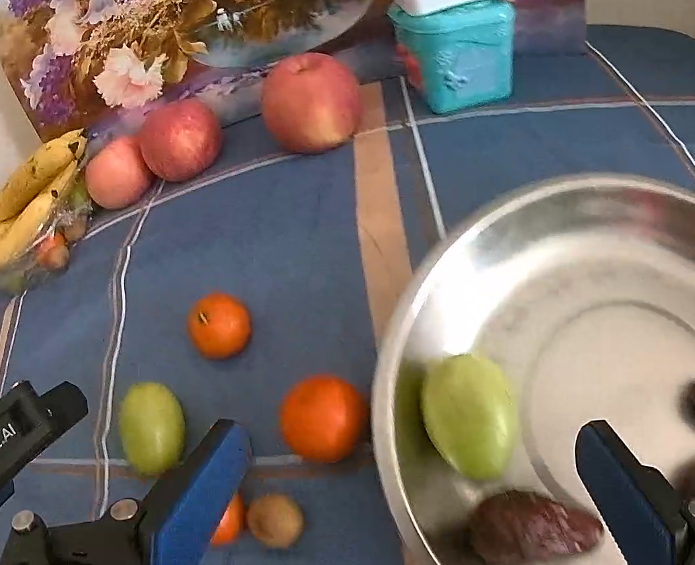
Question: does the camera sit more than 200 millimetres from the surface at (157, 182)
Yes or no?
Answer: Yes

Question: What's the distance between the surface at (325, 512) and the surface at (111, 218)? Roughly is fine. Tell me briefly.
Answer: Just about 340 millimetres.

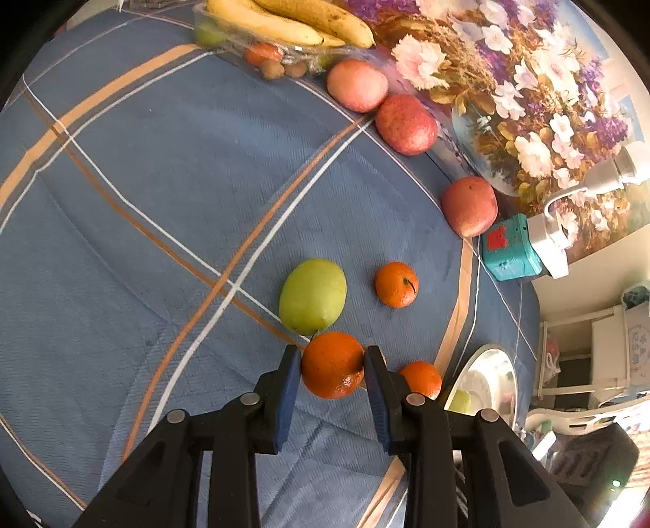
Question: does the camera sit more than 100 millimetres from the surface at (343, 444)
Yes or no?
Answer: Yes

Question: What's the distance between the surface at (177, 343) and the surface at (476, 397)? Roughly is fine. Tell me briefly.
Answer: Just about 335 millimetres.

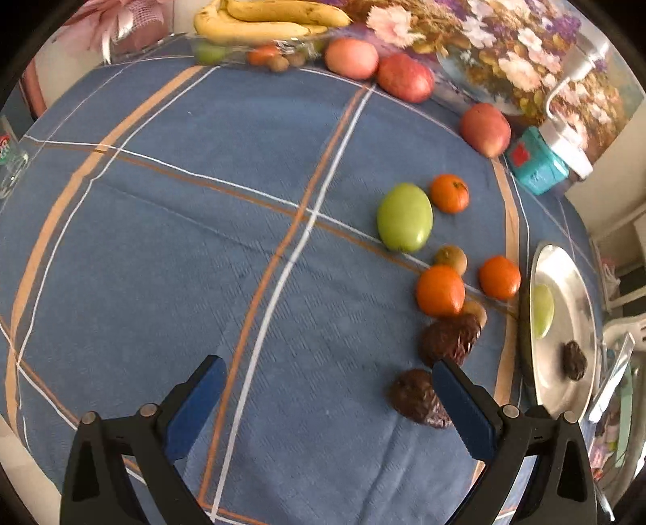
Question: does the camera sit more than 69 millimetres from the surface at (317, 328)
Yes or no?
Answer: Yes

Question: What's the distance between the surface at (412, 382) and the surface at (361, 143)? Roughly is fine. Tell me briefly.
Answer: Just about 202 millimetres.

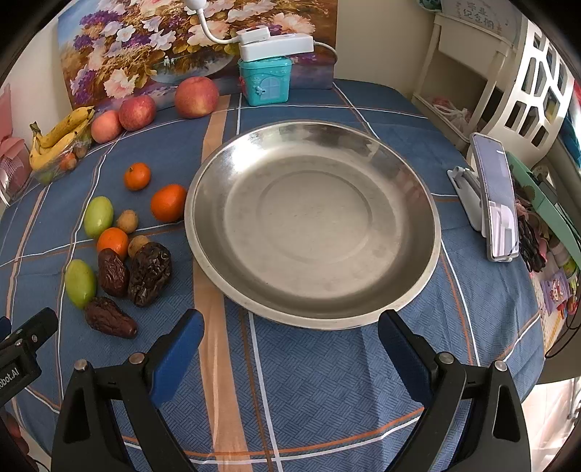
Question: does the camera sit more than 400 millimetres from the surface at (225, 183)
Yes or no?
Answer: No

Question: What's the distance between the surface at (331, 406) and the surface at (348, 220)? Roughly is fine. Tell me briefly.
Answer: Just about 166 millimetres.

